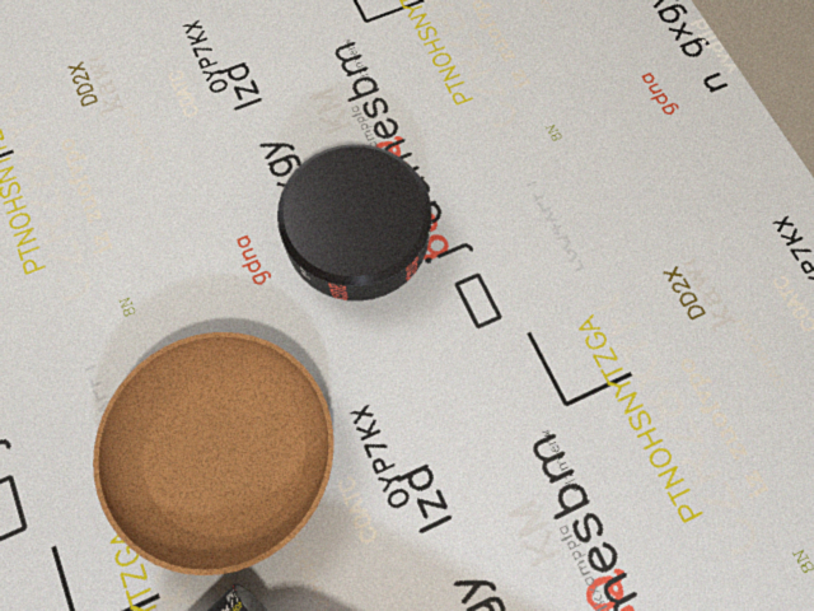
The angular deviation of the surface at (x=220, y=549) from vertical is 46 degrees.
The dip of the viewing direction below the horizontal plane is 73 degrees.
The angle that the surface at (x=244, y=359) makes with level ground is 45 degrees.
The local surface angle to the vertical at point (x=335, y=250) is 90 degrees.
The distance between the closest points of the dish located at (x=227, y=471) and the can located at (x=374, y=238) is 41 millimetres.
